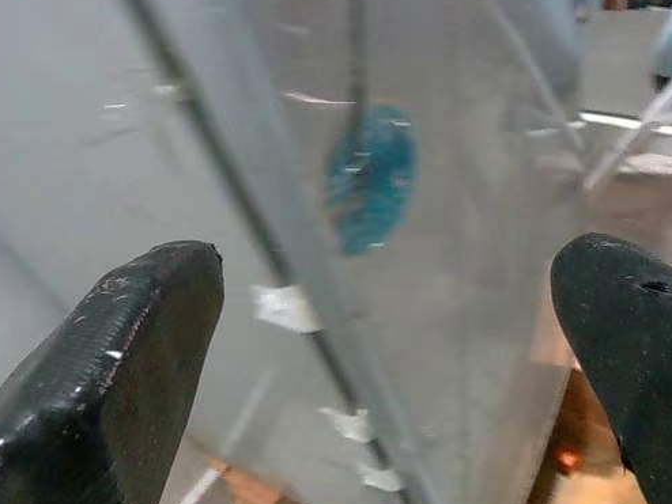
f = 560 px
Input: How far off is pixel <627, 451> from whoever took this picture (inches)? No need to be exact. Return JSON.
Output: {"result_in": 3}
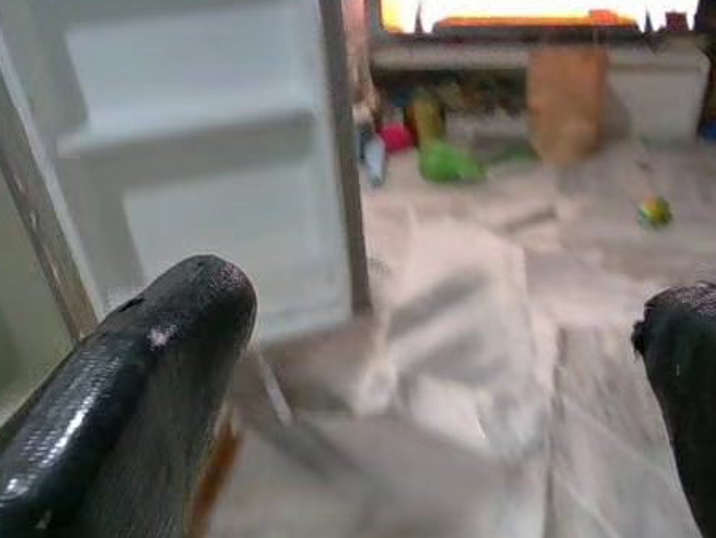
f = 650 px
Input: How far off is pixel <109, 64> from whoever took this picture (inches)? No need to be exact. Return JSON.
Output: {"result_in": 32}
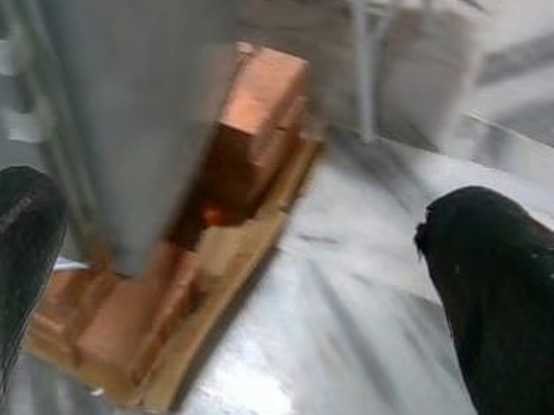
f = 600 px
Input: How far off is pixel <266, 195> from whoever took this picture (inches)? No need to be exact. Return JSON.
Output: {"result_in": 40}
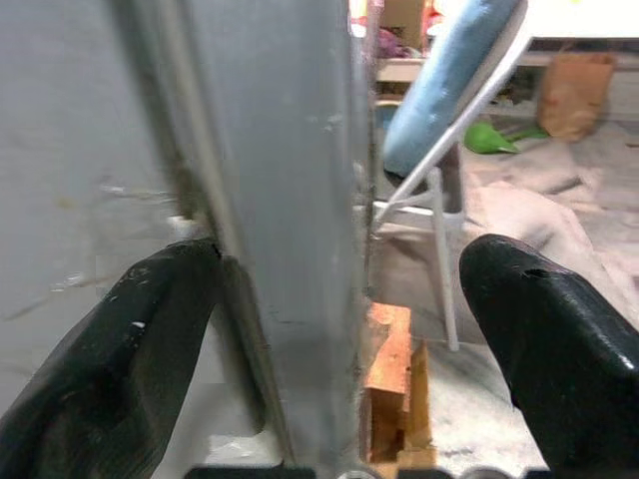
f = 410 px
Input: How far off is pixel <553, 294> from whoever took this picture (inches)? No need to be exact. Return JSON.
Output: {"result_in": 3}
